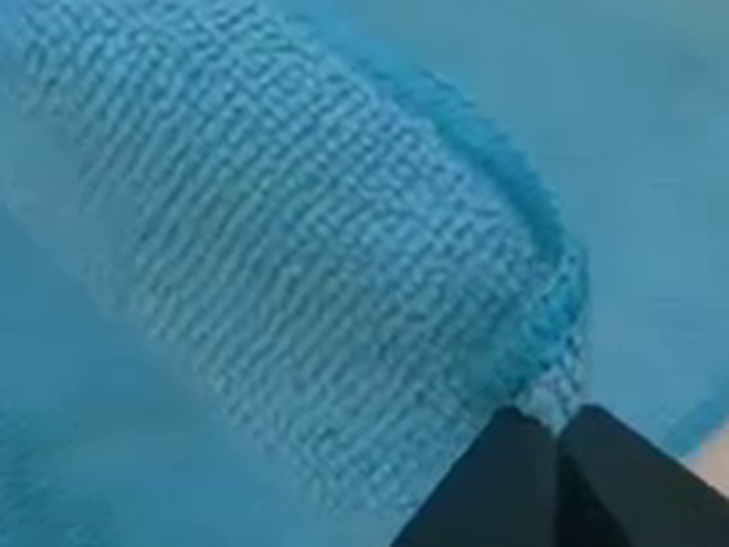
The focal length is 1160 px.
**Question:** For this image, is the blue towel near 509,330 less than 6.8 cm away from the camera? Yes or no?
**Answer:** no

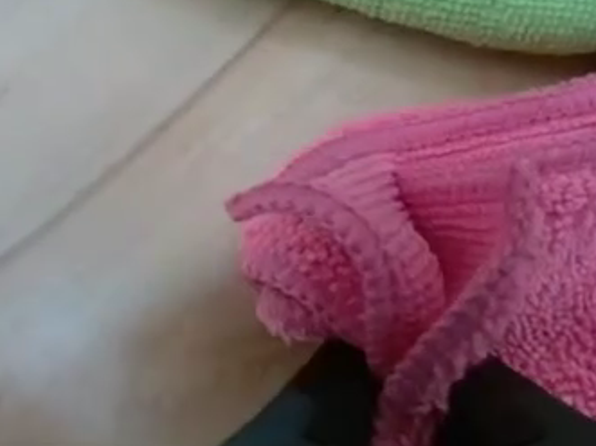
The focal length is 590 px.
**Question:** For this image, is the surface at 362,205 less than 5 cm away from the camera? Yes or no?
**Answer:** no

